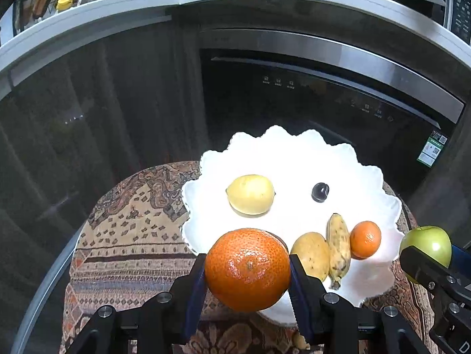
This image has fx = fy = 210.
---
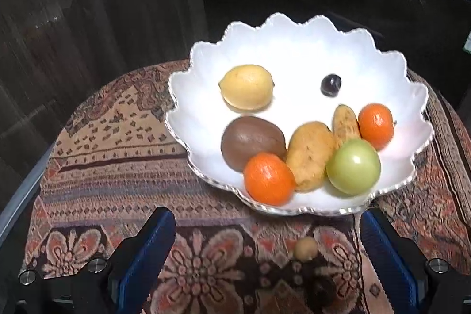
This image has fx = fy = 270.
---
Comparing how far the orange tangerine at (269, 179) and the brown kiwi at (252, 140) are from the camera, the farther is the brown kiwi.
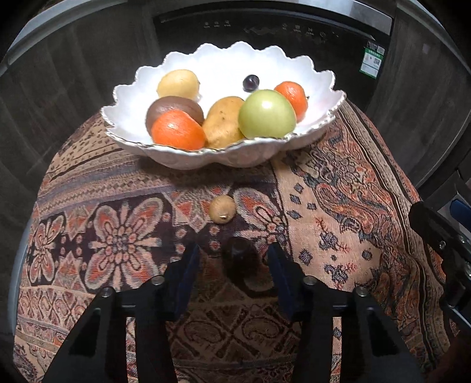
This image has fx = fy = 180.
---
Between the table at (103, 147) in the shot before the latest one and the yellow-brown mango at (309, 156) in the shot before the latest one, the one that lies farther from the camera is the table.
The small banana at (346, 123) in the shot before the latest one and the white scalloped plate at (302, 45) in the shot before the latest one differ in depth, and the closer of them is the small banana.
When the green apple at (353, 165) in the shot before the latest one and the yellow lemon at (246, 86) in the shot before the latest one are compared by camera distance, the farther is the yellow lemon.
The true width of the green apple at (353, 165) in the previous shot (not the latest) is 46 mm.
